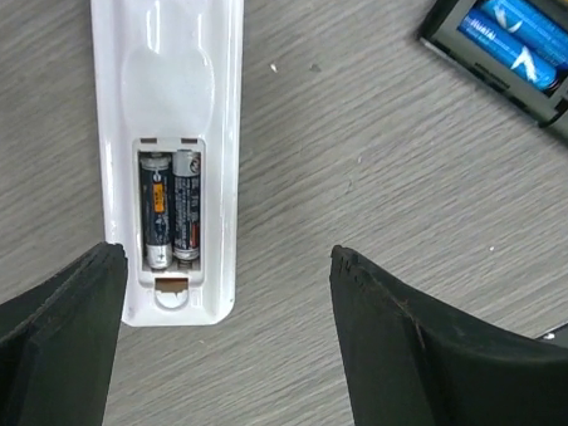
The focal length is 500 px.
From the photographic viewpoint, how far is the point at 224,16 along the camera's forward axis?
15.6 centimetres

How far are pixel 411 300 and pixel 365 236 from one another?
11.0 cm

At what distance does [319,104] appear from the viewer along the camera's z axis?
0.614 feet

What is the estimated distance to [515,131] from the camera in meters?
0.205

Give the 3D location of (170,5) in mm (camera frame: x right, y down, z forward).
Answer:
(-36, -66, 151)

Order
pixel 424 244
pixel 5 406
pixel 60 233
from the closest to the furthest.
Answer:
1. pixel 5 406
2. pixel 60 233
3. pixel 424 244

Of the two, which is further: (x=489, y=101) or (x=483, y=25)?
(x=489, y=101)

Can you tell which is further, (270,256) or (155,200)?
(270,256)

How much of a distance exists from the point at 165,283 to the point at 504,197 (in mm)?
144

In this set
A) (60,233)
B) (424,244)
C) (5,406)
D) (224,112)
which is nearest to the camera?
(5,406)

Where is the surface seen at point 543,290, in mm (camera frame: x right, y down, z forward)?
(118, 35, 237)

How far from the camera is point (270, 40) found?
17.6 centimetres

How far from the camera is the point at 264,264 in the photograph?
8.18 inches

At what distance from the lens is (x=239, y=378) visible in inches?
8.94

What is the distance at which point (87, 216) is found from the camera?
187 millimetres

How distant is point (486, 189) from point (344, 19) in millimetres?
93

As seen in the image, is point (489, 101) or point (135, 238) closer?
point (135, 238)

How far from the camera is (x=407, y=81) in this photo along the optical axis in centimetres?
19.0

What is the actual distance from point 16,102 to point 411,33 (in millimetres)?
146

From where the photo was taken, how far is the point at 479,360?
66 millimetres

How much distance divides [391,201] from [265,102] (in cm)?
6.7

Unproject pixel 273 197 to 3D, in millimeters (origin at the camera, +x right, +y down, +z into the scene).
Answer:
(-5, -6, 198)

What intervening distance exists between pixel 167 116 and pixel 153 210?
0.034 m
